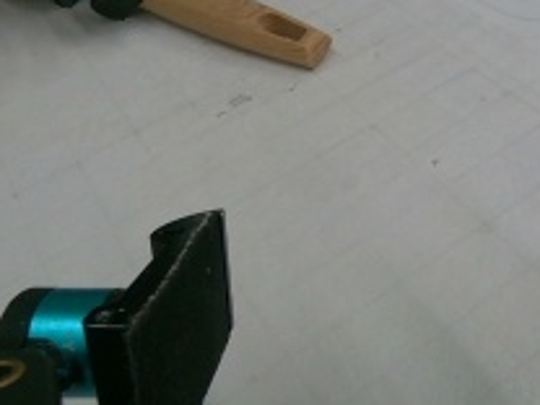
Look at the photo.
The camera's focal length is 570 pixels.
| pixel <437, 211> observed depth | 171 millimeters |
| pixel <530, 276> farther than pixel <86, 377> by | 78 millimeters |
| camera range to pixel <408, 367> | 144 millimeters |
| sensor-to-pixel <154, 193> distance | 206 millimeters |
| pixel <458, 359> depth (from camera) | 142 millimeters |
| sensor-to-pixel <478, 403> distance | 133 millimeters |
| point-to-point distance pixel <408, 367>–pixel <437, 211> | 52 millimeters |
